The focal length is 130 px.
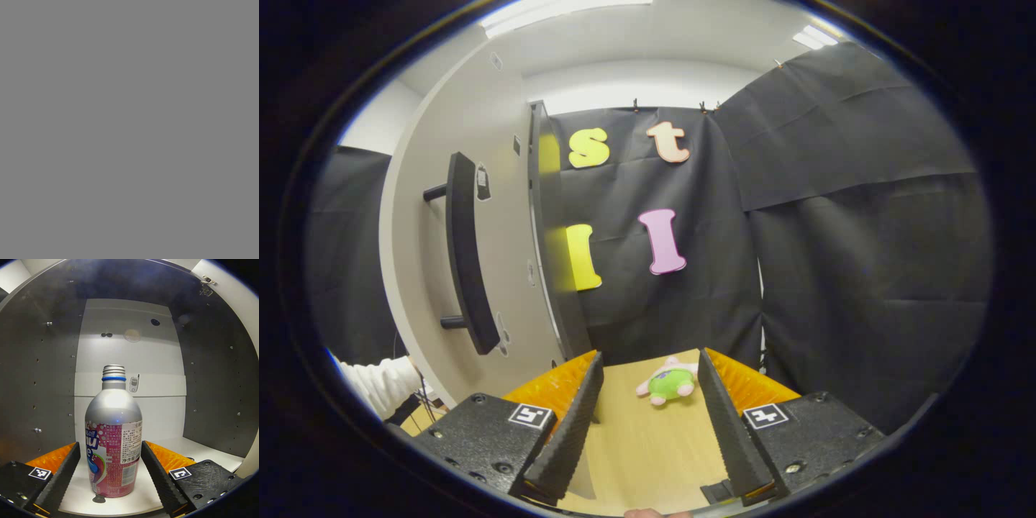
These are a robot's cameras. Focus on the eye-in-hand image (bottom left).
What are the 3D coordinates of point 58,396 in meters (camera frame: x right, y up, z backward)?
(-0.126, -0.017, -0.195)

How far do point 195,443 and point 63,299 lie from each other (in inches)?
20.94

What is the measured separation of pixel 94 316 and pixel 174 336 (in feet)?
0.968

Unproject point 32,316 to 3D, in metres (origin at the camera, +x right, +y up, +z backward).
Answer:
(-0.106, 0.094, -0.085)

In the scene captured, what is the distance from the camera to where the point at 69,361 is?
0.842 feet

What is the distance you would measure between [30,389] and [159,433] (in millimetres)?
373

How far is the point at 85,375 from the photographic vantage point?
1.048 ft

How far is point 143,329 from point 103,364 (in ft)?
0.647

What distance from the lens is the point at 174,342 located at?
401 mm

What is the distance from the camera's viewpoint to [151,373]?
1.215ft

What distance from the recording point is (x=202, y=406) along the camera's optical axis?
11.98 inches

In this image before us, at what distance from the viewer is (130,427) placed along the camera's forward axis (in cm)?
10.7

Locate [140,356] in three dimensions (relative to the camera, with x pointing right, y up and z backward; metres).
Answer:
(0.035, 0.109, -0.370)

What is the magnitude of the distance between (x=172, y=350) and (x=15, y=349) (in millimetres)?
424

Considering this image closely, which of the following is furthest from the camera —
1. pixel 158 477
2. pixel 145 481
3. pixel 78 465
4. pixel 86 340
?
pixel 86 340

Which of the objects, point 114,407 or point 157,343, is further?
point 157,343

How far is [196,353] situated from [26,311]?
39.6 cm

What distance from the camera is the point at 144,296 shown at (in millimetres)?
356

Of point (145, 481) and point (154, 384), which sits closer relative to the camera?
point (145, 481)

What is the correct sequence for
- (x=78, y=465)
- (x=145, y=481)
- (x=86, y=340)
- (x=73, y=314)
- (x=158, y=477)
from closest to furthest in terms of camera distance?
(x=158, y=477), (x=145, y=481), (x=78, y=465), (x=73, y=314), (x=86, y=340)

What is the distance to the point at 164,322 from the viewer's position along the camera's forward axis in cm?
40.0

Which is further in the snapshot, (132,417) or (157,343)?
(157,343)

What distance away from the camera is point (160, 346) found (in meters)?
0.387
